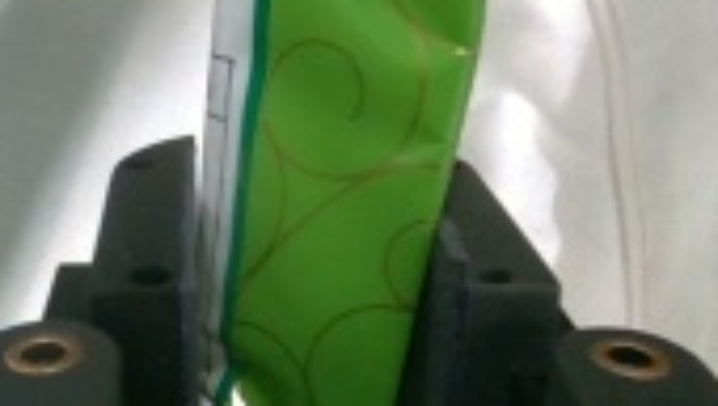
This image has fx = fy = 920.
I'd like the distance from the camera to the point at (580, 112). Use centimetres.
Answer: around 25.2 cm
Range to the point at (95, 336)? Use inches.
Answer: around 3.0 in
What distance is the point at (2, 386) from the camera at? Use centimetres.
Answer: around 6.8 cm
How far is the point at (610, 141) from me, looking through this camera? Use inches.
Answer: around 9.7 in
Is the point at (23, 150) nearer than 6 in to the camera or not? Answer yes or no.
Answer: no
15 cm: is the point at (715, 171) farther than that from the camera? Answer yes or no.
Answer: yes
